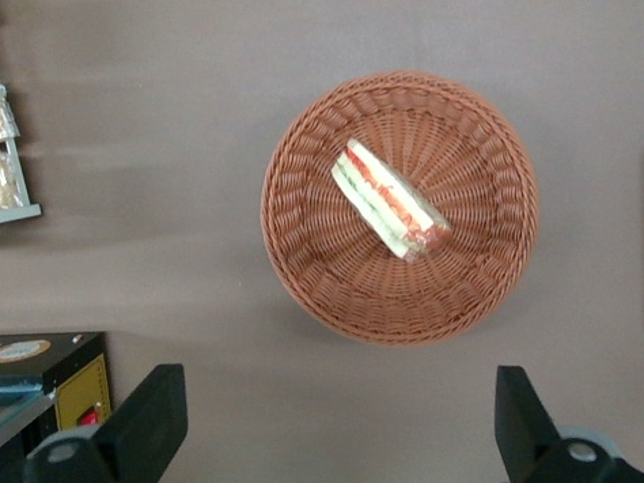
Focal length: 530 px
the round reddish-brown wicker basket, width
~29.1 cm

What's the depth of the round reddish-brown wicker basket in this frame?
~58.3 cm

